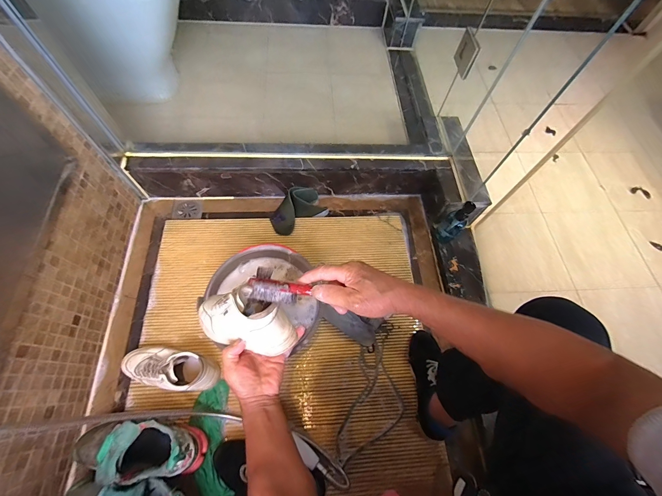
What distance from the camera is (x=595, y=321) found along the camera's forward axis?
44.2cm

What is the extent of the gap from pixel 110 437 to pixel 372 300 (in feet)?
2.325

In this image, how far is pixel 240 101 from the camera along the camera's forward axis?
1.273 metres

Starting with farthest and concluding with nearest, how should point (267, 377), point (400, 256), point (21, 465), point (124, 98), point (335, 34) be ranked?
point (335, 34)
point (124, 98)
point (400, 256)
point (21, 465)
point (267, 377)

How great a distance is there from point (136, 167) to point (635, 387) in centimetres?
115.9

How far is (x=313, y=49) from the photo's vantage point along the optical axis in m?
1.417

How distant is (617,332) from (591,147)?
30.27 inches

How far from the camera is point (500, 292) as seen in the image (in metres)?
0.942

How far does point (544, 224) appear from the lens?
1.058 metres

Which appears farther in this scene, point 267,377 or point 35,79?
point 35,79

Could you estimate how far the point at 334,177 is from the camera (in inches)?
38.46

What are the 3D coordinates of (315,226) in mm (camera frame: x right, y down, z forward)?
(-53, -74, 989)

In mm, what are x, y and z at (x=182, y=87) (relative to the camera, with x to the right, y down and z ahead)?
(-653, -710, 1265)

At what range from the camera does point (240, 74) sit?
1.337 metres

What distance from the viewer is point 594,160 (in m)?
1.189

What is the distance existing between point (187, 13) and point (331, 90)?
86.4cm

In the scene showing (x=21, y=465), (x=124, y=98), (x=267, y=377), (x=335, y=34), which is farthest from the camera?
(x=335, y=34)

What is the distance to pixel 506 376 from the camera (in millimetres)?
362

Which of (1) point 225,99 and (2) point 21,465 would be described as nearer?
(2) point 21,465

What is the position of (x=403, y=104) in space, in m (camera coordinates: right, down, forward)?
(0.326, -0.648, 1.300)

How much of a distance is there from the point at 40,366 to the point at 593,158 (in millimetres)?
1922

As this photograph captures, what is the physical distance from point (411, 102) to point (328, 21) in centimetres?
67.4

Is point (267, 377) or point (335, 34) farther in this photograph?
point (335, 34)
